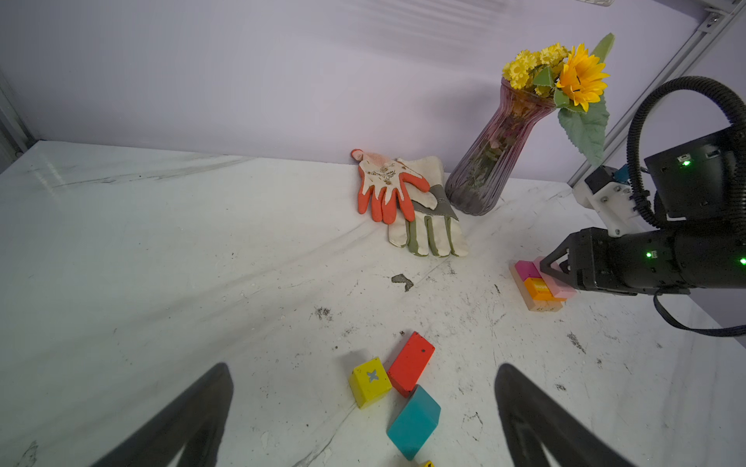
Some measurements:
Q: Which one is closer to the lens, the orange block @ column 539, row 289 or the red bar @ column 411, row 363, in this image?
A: Going with the red bar.
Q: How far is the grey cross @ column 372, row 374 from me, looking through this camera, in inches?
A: Depth: 10.0 inches.
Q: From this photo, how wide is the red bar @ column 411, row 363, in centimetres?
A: About 3.0 centimetres, judging by the image.
